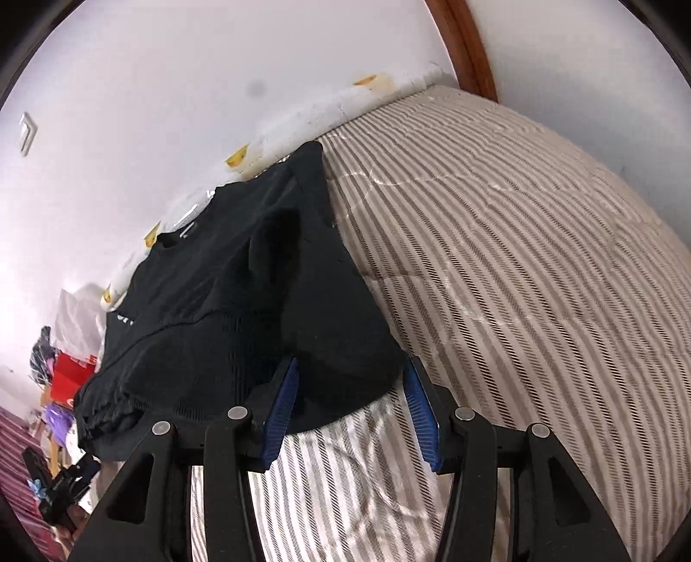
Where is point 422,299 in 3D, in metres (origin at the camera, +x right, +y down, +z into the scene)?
(0.044, 0.005, 0.158)

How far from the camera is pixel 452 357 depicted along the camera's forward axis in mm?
132

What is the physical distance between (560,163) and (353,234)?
20.4cm

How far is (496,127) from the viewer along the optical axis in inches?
8.69

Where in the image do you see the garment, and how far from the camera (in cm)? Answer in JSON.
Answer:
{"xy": [225, 294], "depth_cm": 14.5}

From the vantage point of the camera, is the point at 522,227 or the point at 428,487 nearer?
the point at 428,487

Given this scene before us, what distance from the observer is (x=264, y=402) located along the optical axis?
3.14 inches

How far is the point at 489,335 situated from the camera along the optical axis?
12.8 centimetres

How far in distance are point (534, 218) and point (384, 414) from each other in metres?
0.161

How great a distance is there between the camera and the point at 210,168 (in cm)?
40.7

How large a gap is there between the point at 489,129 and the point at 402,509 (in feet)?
1.104

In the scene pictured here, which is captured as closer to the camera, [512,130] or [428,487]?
[428,487]

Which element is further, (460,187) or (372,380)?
(460,187)

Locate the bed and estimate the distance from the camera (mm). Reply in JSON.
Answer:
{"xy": [540, 260], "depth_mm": 134}

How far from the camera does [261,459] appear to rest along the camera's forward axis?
0.194ft

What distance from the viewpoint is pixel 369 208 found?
22.6 centimetres

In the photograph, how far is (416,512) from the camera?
93 mm

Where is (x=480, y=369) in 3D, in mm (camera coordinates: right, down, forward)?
(67, 40, 122)

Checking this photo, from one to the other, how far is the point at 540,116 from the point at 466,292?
0.434 meters
